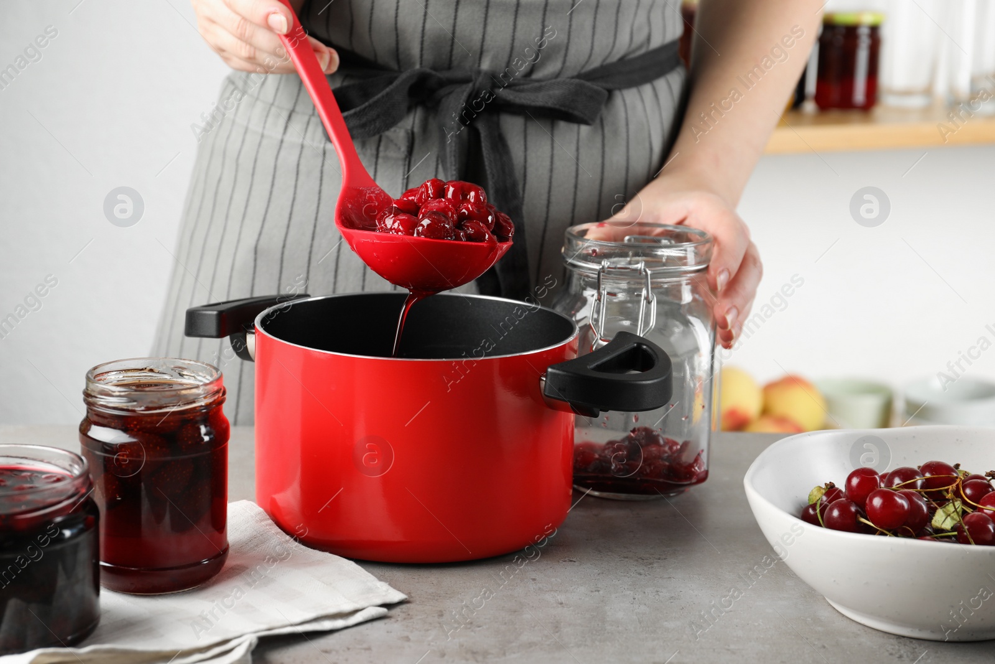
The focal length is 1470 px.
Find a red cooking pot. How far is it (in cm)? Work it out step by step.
Location: (421, 416)
Edges: (258, 416), (660, 404)
Size in pixels = sqrt((660 - 258)^2 + (416 - 404)^2) = 402 px
True size: about 23.1 cm
Distance from the camera = focal length * true size / size in pixels = 1470 * 23.1 / 402 = 84.5 cm
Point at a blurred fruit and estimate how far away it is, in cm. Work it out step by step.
Location: (739, 399)
Edges: (735, 368), (739, 429)
Size in pixels = sqrt((739 - 735)^2 + (429 - 368)^2) = 61 px
True size: about 7.6 cm
Distance from the camera = focal length * true size / size in pixels = 1470 * 7.6 / 61 = 183.1 cm
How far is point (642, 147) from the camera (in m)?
1.183
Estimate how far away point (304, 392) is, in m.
0.841
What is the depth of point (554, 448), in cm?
87.6
